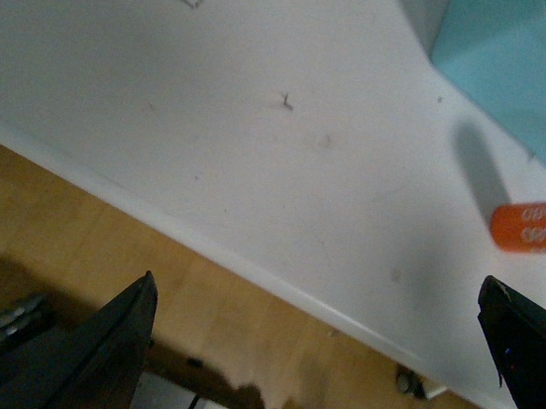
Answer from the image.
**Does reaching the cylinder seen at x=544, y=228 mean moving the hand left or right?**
right

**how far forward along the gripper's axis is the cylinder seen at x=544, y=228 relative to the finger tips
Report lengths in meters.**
roughly 0.182 meters

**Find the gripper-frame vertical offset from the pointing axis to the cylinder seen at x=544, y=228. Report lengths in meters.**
0.110 meters down

